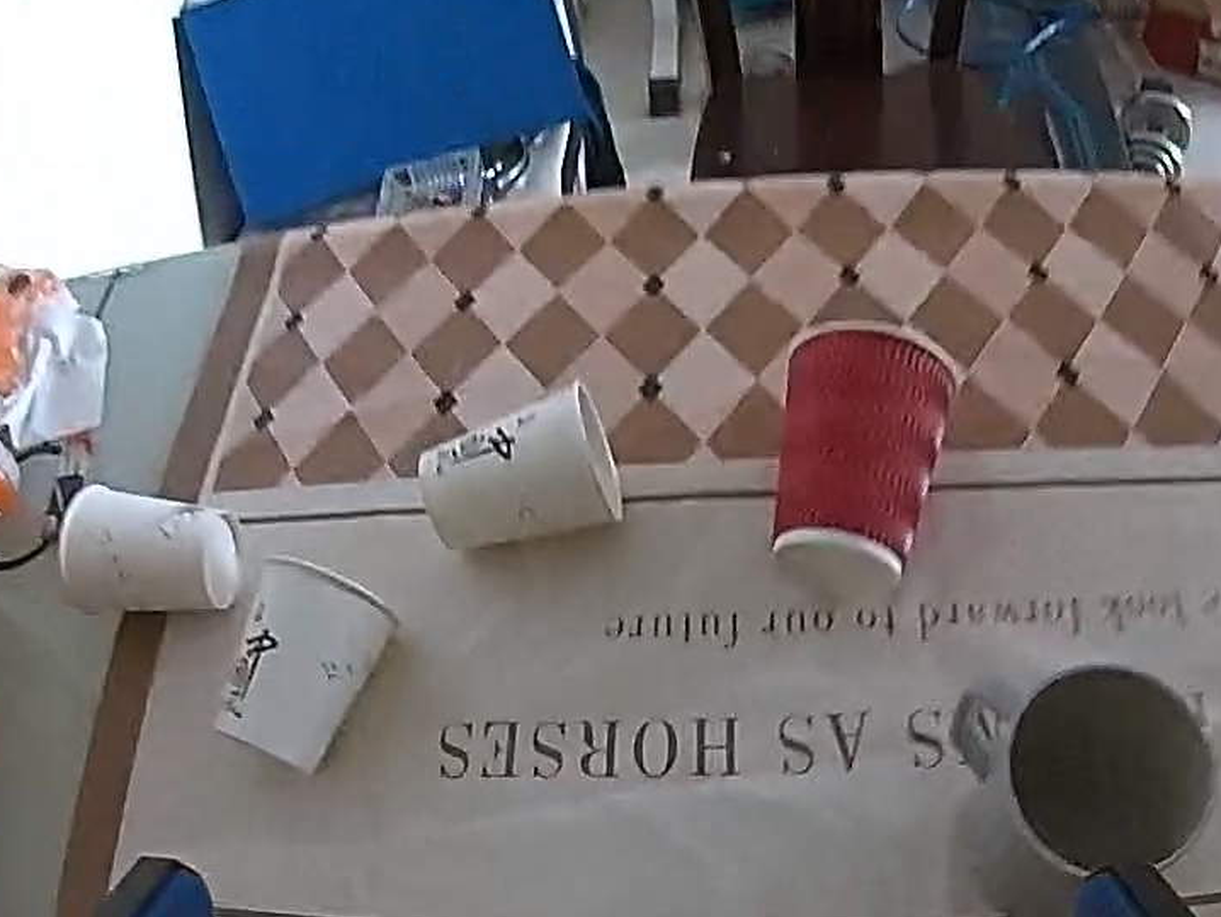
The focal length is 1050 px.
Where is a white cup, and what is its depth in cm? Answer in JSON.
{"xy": [312, 638], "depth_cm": 46.4}
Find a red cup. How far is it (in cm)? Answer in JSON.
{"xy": [869, 393], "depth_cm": 47.3}
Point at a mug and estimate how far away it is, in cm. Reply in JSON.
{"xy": [1097, 769], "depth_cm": 37.7}
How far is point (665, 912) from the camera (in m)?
0.436
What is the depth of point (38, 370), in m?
0.665
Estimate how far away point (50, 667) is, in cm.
54.5
